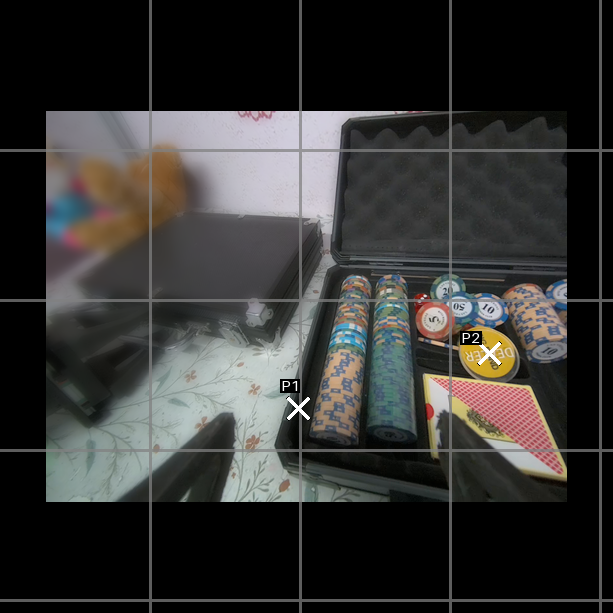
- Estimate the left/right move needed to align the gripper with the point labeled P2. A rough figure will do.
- 14 cm right, roughly.
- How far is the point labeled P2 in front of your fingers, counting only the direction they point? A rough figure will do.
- That'd be 11 cm.
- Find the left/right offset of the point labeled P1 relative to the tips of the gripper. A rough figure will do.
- Approximately 3 cm left.
